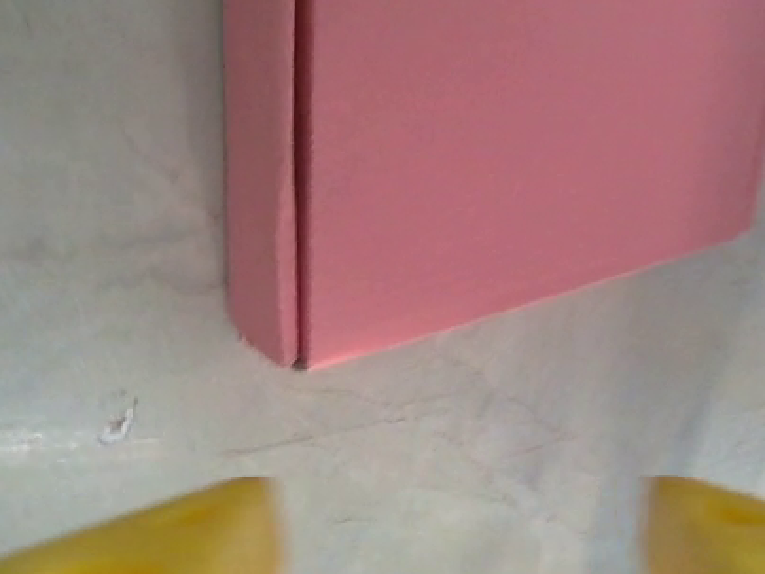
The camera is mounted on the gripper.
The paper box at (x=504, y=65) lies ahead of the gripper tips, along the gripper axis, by 10.8 cm.
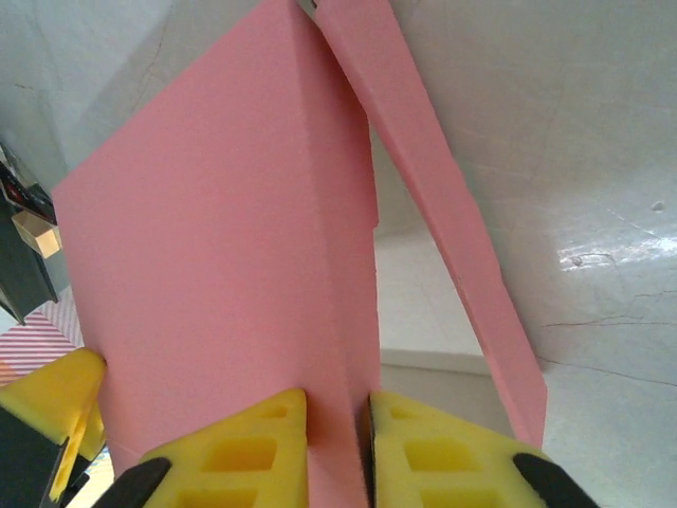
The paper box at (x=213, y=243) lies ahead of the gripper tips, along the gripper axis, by 3.1 cm.
